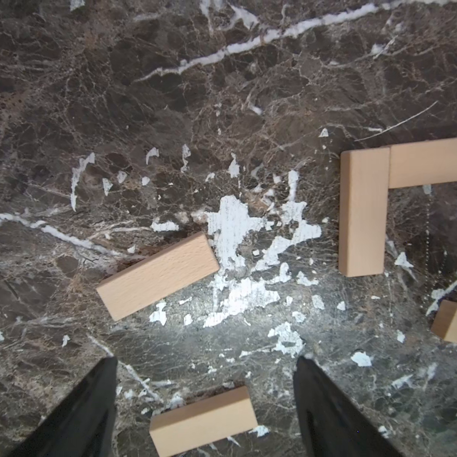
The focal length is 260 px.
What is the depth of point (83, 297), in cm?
20.6
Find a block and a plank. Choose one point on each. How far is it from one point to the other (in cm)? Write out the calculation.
Block: at (184, 262), depth ~ 18.9 cm
Plank: at (365, 165), depth ~ 18.3 cm
Difference across the image ~ 14.6 cm
Depth difference = 18.9 - 18.3 = 0.6 cm
Distance = sqrt(difference across the image**2 + depth difference**2) = sqrt(14.6**2 + 0.6**2) = 14.6 cm
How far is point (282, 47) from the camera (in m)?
0.179
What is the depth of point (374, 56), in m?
0.183
